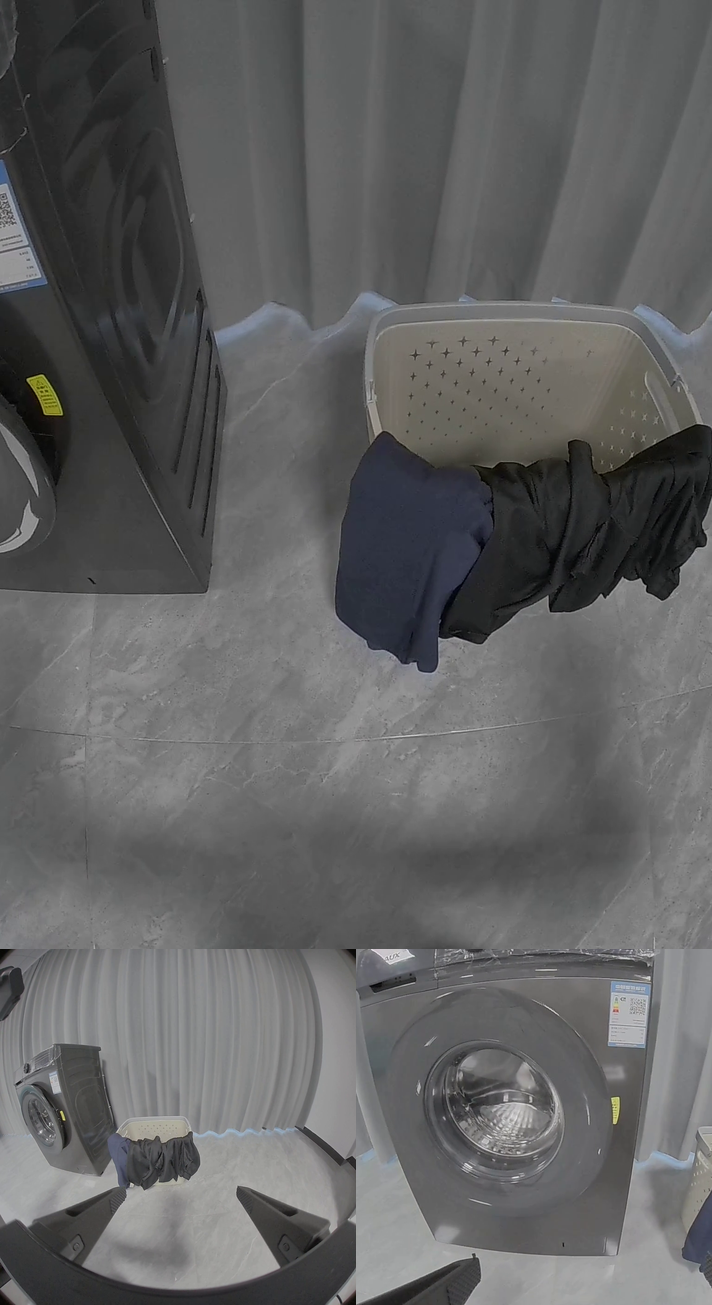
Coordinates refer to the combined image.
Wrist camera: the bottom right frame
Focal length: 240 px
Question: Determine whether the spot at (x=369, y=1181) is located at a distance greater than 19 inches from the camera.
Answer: yes

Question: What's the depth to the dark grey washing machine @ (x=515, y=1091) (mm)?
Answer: Looks like 512 millimetres.

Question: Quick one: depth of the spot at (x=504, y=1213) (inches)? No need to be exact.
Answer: Maybe 23 inches.

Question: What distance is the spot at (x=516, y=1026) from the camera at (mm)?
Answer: The spot at (x=516, y=1026) sits about 392 millimetres away.

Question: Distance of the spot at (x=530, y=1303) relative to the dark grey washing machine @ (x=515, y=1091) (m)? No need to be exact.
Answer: Estimated: 0.54 metres.

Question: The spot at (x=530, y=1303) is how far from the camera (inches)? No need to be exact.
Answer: Somewhere near 22 inches.

